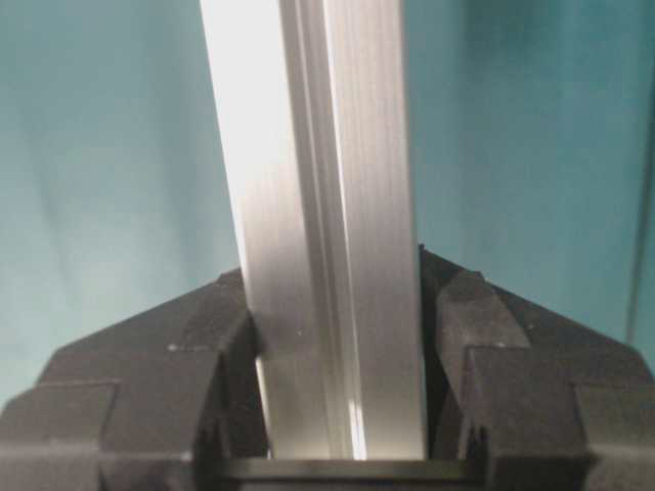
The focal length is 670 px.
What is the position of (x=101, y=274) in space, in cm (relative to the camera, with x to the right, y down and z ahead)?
(-13.0, 1.2, 39.2)

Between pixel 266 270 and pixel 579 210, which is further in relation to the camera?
pixel 579 210

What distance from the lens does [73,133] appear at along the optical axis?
360 millimetres

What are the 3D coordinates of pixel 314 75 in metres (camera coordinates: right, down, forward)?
(-0.001, -0.029, 0.106)

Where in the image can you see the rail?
(322,247)

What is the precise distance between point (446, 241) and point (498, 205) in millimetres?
36

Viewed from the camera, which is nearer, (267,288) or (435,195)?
(267,288)

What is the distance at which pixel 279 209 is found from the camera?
0.361 ft

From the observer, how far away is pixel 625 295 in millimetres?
385

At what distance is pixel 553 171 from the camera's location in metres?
0.370

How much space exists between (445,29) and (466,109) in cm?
4.4

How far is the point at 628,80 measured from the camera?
344mm

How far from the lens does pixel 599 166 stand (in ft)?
1.196

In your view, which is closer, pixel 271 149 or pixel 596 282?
pixel 271 149

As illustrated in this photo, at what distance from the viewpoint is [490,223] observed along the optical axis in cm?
38.3

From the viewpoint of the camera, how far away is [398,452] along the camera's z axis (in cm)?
12.5

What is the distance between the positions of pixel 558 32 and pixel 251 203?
286 mm

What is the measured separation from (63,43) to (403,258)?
0.958 ft
